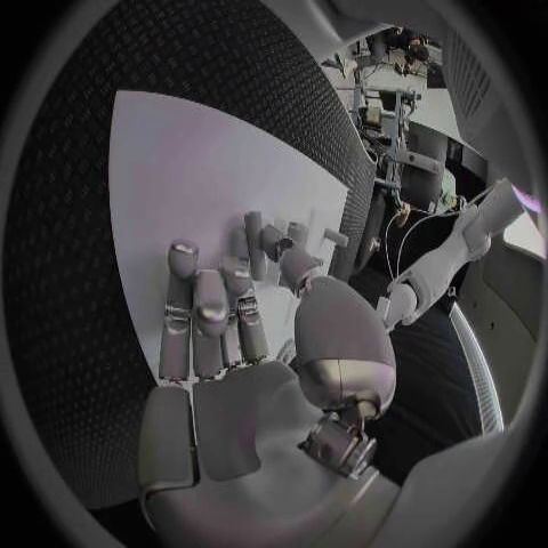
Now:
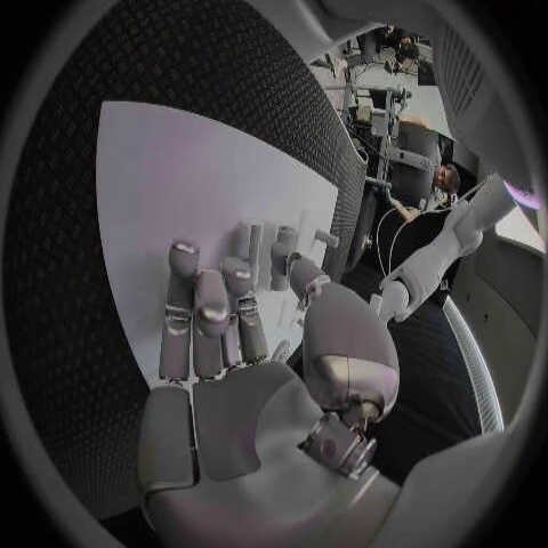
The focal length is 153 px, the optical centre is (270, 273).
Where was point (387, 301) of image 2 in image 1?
[395, 304]
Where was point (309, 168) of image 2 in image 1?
[320, 166]
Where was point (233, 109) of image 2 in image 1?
[246, 103]
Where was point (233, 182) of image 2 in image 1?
[245, 175]
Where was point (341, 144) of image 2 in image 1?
[352, 144]
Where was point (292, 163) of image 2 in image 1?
[303, 161]
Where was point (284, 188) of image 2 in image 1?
[295, 185]
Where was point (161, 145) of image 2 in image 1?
[175, 135]
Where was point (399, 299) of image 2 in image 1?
[406, 302]
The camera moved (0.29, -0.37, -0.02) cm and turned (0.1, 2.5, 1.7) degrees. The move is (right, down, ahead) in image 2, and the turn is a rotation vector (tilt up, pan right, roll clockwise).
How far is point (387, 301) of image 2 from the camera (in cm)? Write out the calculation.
In image 1: (395, 304)
Lens distortion: too large to triangulate
Depth ≈ 34.4 cm
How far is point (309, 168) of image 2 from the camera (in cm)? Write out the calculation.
In image 1: (320, 166)
Lens distortion: too large to triangulate
Depth ≈ 20.0 cm
